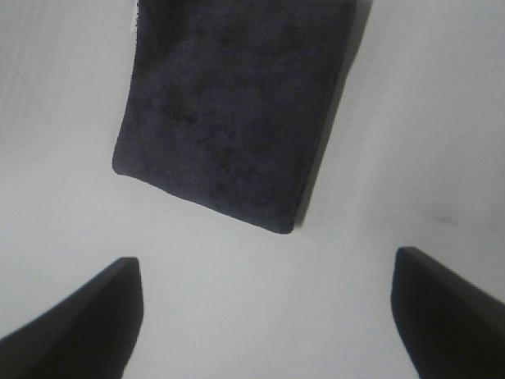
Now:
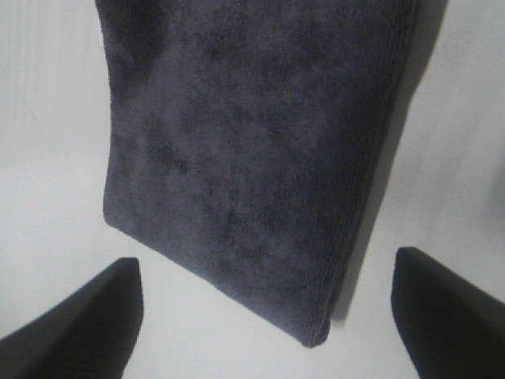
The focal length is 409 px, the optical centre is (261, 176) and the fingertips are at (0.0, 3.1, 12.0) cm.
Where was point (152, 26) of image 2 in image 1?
[176, 22]
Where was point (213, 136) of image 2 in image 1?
[218, 96]
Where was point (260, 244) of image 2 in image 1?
[250, 166]
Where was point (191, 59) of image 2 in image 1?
[207, 44]
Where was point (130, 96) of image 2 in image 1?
[151, 69]
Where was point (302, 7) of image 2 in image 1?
[287, 17]
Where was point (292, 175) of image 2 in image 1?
[276, 119]
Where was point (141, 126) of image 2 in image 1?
[158, 90]
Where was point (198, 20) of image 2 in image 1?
[214, 20]
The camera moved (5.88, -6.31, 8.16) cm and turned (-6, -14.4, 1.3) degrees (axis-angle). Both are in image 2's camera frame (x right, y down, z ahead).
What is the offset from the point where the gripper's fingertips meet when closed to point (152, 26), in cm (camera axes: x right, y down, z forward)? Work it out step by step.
In image 1: (176, 22)
Lens distortion: small
Corrected for the turn = (176, 22) rotated by (6, 14.4, -1.3) degrees = (275, -24)
Disparity in x = 275 - 152 = 123 px
Pixels from centre = 275 - 261 = 14 px
Depth = (focal length * move right - pixels from centre * move ahead) / disparity = (409 * 5.88 - 14 * 8.16) / 123 = (2404.92 - 114.24) / 123 = 2290.68 / 123 = 18.6 cm
Right of the camera = (x - centre x) * depth / focal length = (152 - 261) * 18.6 / 409 = -5.0 cm
Down from the camera = (y - centre y) * depth / focal length = (26 - 176) * 18.6 / 409 = -6.8 cm
Offset = (right, down, depth) - fingertips = (-5.0, -6.8, 18.6) - (0.0, 3.1, 12.0) = (-5.0, -9.9, 6.6) cm
Between the fingers? no
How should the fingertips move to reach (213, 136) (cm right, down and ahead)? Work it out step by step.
In image 1: (218, 96)
Lens distortion: small
Corrected for the turn = (218, 96) rotated by (6, 14.4, -1.3) degrees = (319, 50)
Disparity in x = 319 - 213 = 106 px
Pixels from centre = 319 - 261 = 58 px
Depth = (focal length * move right - pixels from centre * move ahead) / disparity = (409 * 5.88 - 58 * 8.16) / 106 = (2404.92 - 473.28) / 106 = 1931.64 / 106 = 18.2 cm
Right of the camera = (x - centre x) * depth / focal length = (213 - 261) * 18.2 / 409 = -2.1 cm
Down from the camera = (y - centre y) * depth / focal length = (136 - 176) * 18.2 / 409 = -1.8 cm
Offset = (right, down, depth) - fingertips = (-2.1, -1.8, 18.2) - (0.0, 3.1, 12.0) = (-2.1, -4.9, 6.2) cm
Between the fingers? no
